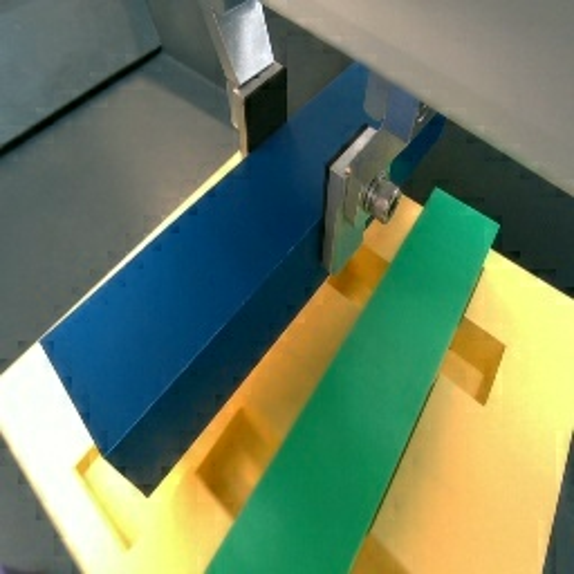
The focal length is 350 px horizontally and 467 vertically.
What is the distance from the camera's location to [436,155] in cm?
26.9

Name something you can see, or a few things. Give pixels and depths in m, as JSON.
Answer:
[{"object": "green bar", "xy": [382, 382], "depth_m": 0.145}]

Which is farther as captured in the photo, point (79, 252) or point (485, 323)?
point (79, 252)

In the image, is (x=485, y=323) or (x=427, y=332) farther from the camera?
(x=485, y=323)

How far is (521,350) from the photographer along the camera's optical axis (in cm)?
18.0

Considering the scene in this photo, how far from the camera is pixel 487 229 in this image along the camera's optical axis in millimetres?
184

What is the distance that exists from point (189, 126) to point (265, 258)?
287 mm

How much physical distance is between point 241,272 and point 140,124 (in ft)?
1.01

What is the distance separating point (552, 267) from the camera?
0.25 metres

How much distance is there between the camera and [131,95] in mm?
387

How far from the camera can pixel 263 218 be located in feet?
0.40

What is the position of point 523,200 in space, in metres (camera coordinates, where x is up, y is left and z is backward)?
(0.045, -0.171, -0.244)

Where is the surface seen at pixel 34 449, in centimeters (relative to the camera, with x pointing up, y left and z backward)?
(-5.5, 11.1, -15.6)

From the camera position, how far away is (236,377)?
0.400 ft

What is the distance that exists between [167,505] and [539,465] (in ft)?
0.54

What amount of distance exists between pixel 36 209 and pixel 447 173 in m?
0.34

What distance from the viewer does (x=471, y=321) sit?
0.19 m

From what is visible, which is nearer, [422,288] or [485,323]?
[422,288]
